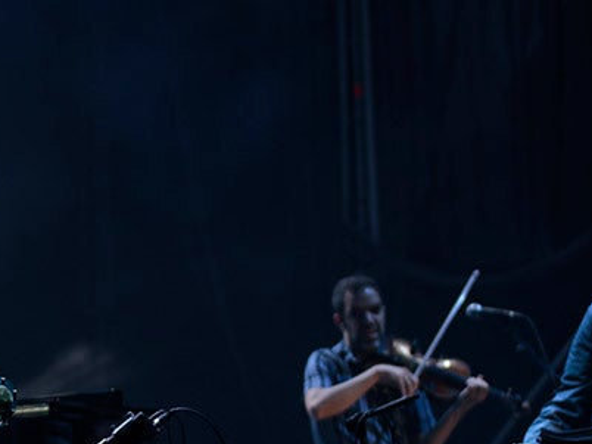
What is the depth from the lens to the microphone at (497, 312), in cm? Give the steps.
Edges: (464, 314), (529, 317)
Physical span parallel to the image plane ≈ 25.7 cm
Span in pixels = √((529 - 464)² + (317 - 314)²) = 65 px
Focal length ≈ 1760 px
Distance from the camera = focal length × physical span / span in pixels = 1760 × 25.7 / 65 = 695.9 cm
